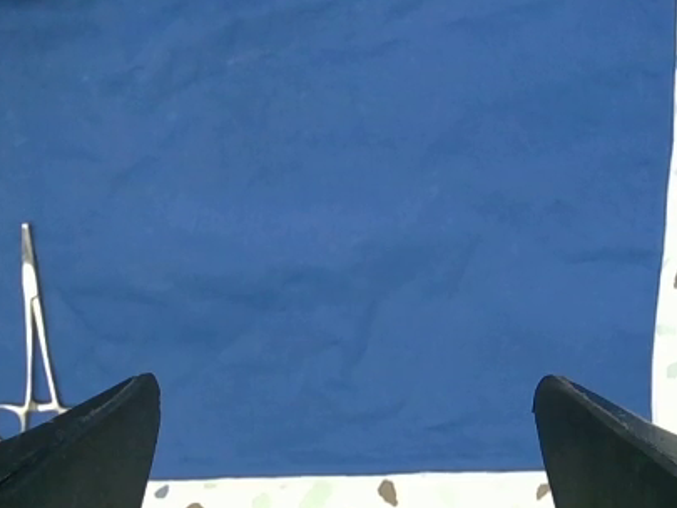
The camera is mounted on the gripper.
Input: Camera-to-pixel (x=194, y=209) range in inches?
Output: 15.2 inches
Input: Depth of pixel (x=547, y=101) from the viewer in inches?
Output: 15.0 inches
Input: What depth does the camera see pixel (x=174, y=286) at in inches?
Output: 15.4 inches
Input: Please tell me the depth of pixel (x=326, y=248) as seen from the camera. (Unit: inches)
Output: 15.3 inches
Input: What distance separates pixel (x=306, y=296) from the camera in inches?
Output: 15.4 inches
Input: Distance of pixel (x=164, y=308) from the lens in inches?
Output: 15.5 inches
